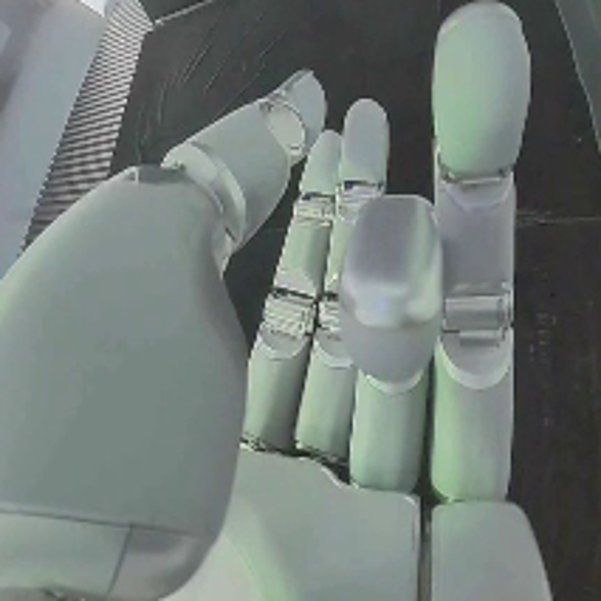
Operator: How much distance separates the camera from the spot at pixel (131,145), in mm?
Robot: Around 1067 millimetres.
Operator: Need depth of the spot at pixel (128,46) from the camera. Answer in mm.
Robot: Around 1262 millimetres.
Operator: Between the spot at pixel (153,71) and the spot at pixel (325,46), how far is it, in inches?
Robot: Around 24.5 inches.
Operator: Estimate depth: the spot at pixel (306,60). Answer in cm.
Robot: Around 93.4 centimetres.
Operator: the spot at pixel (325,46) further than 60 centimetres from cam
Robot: Yep.
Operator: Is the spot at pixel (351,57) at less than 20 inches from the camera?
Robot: Nope.
